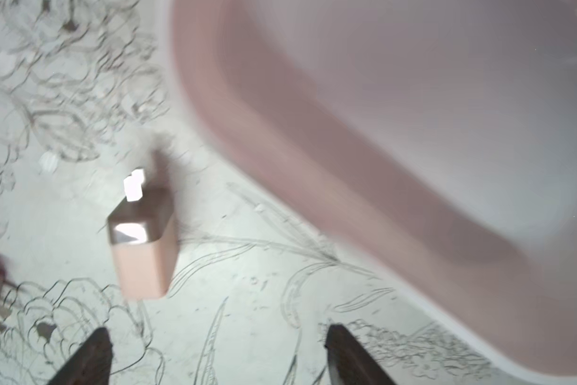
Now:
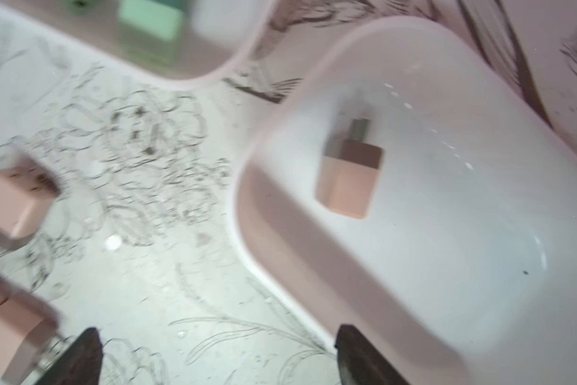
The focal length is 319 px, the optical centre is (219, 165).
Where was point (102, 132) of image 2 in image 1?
[1, 9]
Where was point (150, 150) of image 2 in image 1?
[71, 25]
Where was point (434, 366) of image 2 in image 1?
[479, 263]
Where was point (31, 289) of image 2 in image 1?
out of view
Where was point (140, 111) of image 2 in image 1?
out of view
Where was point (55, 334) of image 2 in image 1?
[4, 282]
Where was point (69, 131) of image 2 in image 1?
out of view
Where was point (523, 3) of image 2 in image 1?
out of view
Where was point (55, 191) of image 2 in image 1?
out of view
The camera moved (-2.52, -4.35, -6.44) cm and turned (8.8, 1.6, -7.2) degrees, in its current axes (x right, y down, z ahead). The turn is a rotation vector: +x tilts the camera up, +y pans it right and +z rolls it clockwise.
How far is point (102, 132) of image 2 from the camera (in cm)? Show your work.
In image 1: (1, 9)
Lens distortion: small, but non-square pixels can throw off triangulation
Depth ≈ 24.9 cm
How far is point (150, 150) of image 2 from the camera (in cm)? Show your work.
In image 1: (71, 25)
Lens distortion: small, but non-square pixels can throw off triangulation
Depth ≈ 24.8 cm
